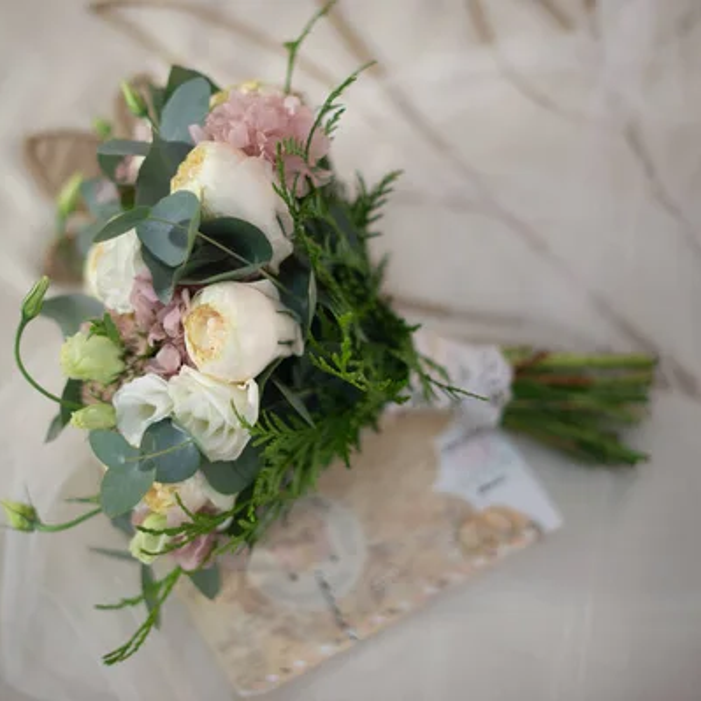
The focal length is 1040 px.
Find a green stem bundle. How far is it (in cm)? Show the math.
Location: (580, 401)
Endpoints: (512, 390), (645, 411)
Span in the image = √((645 - 512)² + (411 - 390)²) = 135 px
Real span ≈ 10.7 cm
Distance = focal length × real span / span in the image = 1040 × 10.7 / 135 = 82.4 cm
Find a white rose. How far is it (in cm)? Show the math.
Location: (238, 192)
Endpoints: (190, 151), (290, 238)
Span in the image = √((290 - 190)² + (238 - 151)²) = 133 px
Real span ≈ 7.3 cm
Distance = focal length × real span / span in the image = 1040 × 7.3 / 133 = 57.1 cm
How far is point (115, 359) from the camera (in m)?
0.595
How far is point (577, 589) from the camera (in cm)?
78.3
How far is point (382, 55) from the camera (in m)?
0.883
